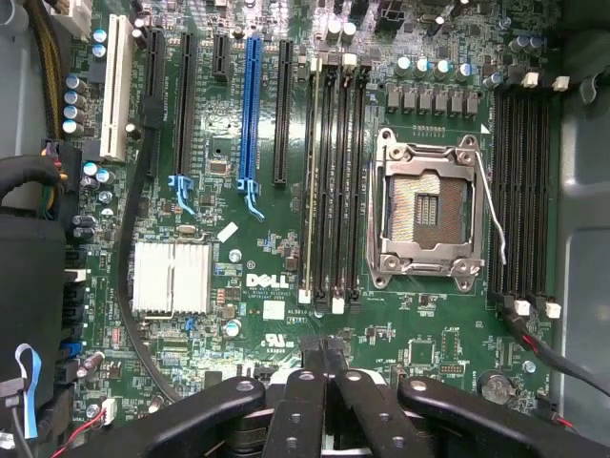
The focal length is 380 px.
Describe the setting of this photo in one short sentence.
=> It is the inside of an open computer case.
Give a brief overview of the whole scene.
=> A green circuit board is crowded with slots, capacitors and a metal-framed socket. Dark cables run along the left and lower right, and a black gripper reaches in from the bottom edge.
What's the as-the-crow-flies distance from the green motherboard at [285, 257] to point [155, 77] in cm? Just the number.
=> 13.8
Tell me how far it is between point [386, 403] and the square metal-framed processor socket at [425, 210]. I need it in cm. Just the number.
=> 17.1
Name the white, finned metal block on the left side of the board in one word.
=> Heatsink
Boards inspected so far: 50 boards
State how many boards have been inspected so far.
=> 50 boards
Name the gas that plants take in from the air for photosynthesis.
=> Carbon dioxide
